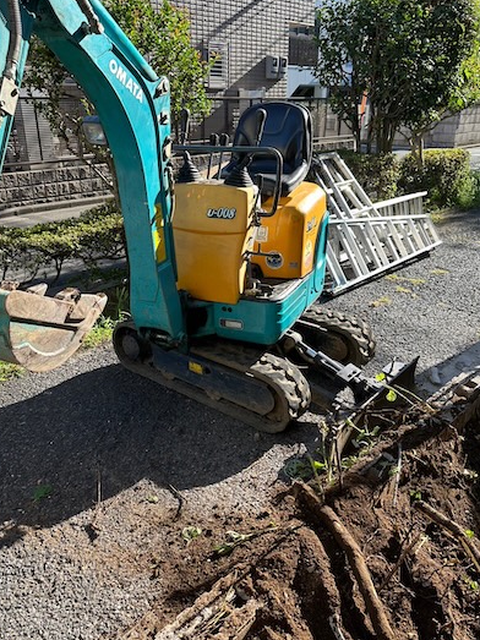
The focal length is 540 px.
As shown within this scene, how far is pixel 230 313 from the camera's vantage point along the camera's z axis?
13.5 ft

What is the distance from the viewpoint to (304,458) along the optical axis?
12.6 feet

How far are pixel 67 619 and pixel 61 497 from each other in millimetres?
932

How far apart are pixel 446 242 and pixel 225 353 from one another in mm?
6720

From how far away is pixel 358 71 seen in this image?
10.1m

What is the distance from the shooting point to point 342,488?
9.72 feet

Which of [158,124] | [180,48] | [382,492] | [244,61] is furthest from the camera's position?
[244,61]

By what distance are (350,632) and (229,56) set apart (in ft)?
46.7

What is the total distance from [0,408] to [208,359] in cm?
179

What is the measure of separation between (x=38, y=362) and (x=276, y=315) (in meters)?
1.89

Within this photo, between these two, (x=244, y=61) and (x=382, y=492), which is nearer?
(x=382, y=492)

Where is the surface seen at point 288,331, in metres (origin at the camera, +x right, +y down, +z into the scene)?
(0.40, 0.09, 4.52)

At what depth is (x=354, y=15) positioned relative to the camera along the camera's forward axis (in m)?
9.82

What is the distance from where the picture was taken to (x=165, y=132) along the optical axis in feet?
12.1

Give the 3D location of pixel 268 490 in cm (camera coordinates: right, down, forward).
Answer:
(19, 112, 354)

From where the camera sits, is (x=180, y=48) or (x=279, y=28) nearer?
(x=180, y=48)

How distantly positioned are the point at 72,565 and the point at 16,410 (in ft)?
5.89

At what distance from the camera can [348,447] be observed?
3.62 m

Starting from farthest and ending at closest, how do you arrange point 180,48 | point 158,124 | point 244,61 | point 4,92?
point 244,61 > point 180,48 > point 158,124 > point 4,92

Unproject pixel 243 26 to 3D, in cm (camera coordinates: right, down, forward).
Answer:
(8, -755, 1405)

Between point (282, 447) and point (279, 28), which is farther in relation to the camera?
point (279, 28)

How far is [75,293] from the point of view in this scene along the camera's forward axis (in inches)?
112

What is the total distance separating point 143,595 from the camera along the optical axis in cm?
277
